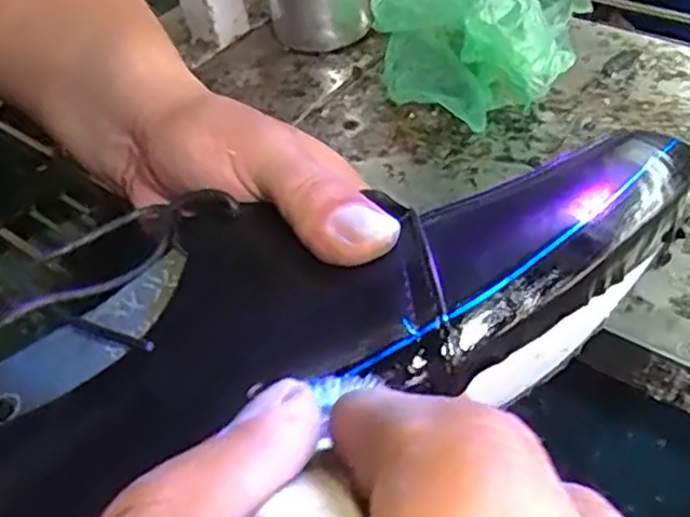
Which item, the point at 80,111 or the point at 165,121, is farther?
the point at 80,111

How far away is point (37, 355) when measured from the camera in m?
0.216

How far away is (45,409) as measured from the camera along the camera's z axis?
0.673 ft

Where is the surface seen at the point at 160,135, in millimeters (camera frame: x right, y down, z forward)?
(-66, -45, 260)

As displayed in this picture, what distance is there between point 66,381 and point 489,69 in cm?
39.6

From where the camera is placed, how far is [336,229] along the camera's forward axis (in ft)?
0.683

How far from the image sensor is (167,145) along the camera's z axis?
10.09 inches

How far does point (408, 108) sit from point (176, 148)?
31.5 centimetres

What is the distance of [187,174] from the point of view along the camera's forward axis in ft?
0.822

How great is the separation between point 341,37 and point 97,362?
1.626 feet

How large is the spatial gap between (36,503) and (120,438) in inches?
0.95

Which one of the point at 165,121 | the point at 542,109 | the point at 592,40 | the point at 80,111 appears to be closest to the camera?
the point at 165,121

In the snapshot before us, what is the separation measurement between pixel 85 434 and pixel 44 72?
0.595 feet

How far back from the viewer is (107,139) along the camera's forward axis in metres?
0.289

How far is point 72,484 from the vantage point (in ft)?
0.656

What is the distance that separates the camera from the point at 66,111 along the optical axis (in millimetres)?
309

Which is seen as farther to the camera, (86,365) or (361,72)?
(361,72)

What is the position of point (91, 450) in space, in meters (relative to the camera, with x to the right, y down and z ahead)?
(-0.067, 0.051, 0.203)

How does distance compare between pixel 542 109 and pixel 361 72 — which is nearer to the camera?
pixel 542 109

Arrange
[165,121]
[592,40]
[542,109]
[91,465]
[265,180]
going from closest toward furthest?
[91,465]
[265,180]
[165,121]
[542,109]
[592,40]

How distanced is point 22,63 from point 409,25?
31.3 centimetres

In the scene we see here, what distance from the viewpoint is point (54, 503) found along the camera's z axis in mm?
197

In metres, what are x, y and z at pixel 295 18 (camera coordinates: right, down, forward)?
(-0.042, -0.205, 0.598)
